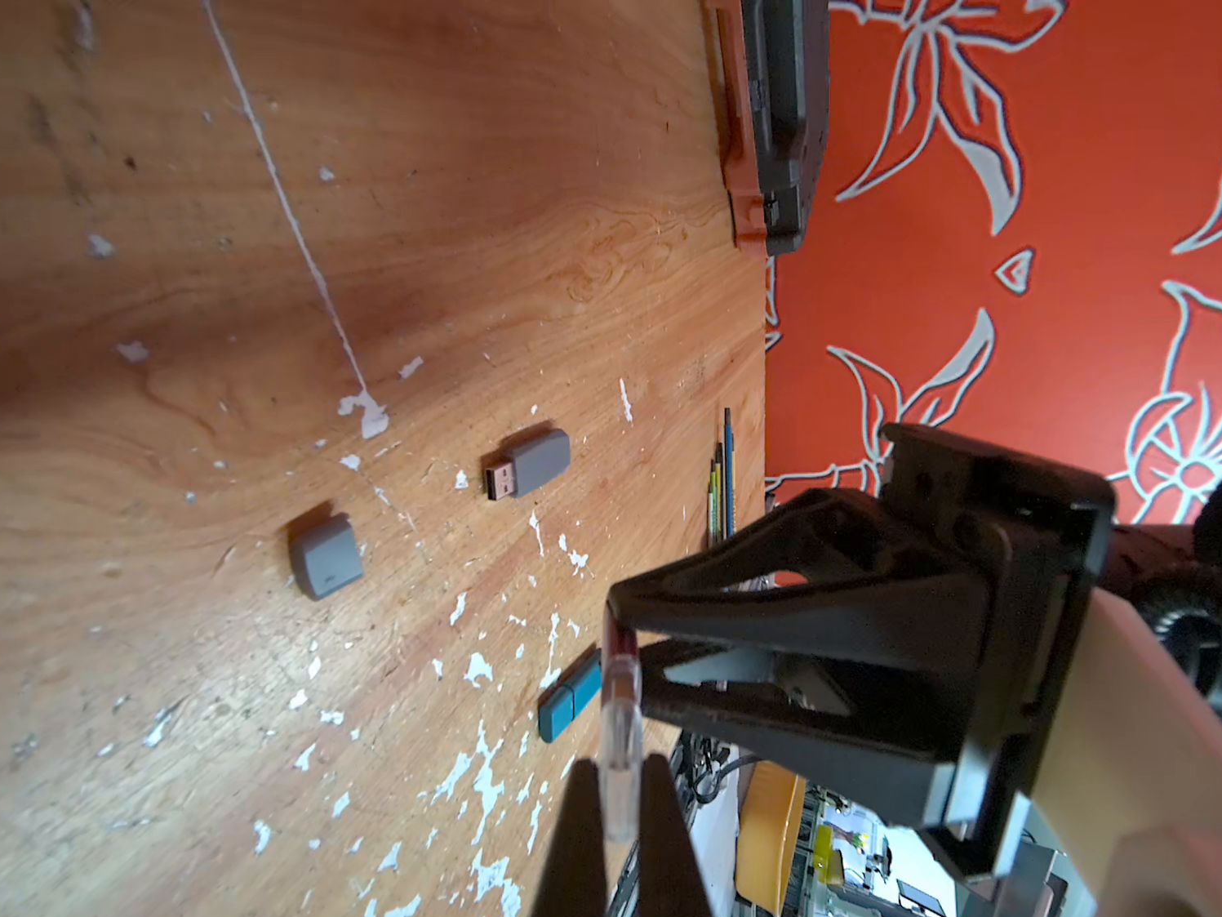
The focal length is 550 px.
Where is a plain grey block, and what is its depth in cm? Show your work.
Pixel: (324, 553)
Opposite edges: (311, 529), (342, 587)
Size in the image = sqrt((342 - 311)**2 + (587 - 529)**2) = 66 px
True size ~ 1.7 cm
Depth = focal length * true size / size in the image = 550 * 1.7 / 66 = 14.2 cm
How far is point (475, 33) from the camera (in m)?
0.181
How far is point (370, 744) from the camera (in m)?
0.169
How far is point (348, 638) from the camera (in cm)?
15.8
